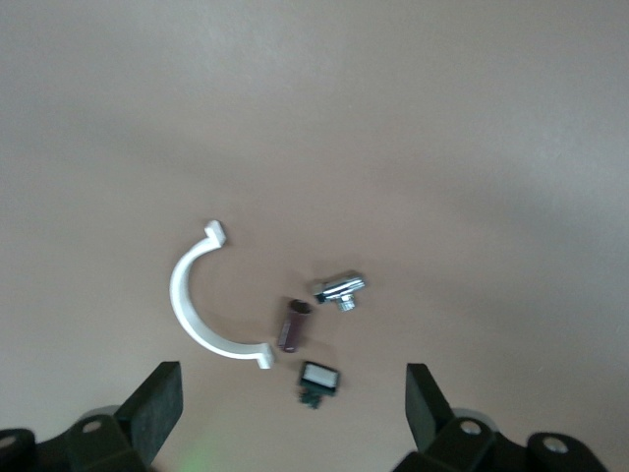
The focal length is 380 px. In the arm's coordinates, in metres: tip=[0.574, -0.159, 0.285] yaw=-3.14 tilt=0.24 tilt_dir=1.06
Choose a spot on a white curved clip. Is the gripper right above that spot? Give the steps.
White curved clip: pixel (189, 319)
Going straight down, the gripper lands at: (337, 221)
Gap right in the picture: about -0.192 m
Gap up in the picture: about -0.130 m
Picture right, in the arm's axes = (cos(yaw), sin(yaw)) = (cos(-3.14), sin(-3.14)) = (-1.000, -0.002)
Picture up, in the arm's axes = (-sin(yaw), cos(yaw)) = (0.002, -1.000)
Move = gap right * picture right + gap up * picture up = -0.192 * (-1.000, -0.002) + (-0.130) * (0.002, -1.000) = (0.192, 0.130) m
Goal = tip + move = (0.574, -0.159) + (0.192, 0.130) = (0.766, -0.029) m
Length of the move = sqrt(0.192^2 + 0.130^2) = 0.232 m
Lined up (within 0.02 m)? 0.232 >= 0.02, so no
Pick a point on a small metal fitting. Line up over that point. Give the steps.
Small metal fitting: pixel (339, 289)
Going straight down, the gripper lands at: (337, 221)
Gap right in the picture: about 0.003 m
Gap up in the picture: about -0.079 m
Picture right, in the arm's axes = (cos(yaw), sin(yaw)) = (cos(-3.14), sin(-3.14)) = (-1.000, -0.002)
Picture up, in the arm's axes = (-sin(yaw), cos(yaw)) = (0.002, -1.000)
Move = gap right * picture right + gap up * picture up = 0.003 * (-1.000, -0.002) + (-0.079) * (0.002, -1.000) = (-0.003, 0.079) m
Goal = tip + move = (0.574, -0.159) + (-0.003, 0.079) = (0.571, -0.080) m
Length of the move = sqrt((-0.003)^2 + 0.079^2) = 0.079 m
Lined up before the move (within 0.02 m)? 0.079 >= 0.02, so no
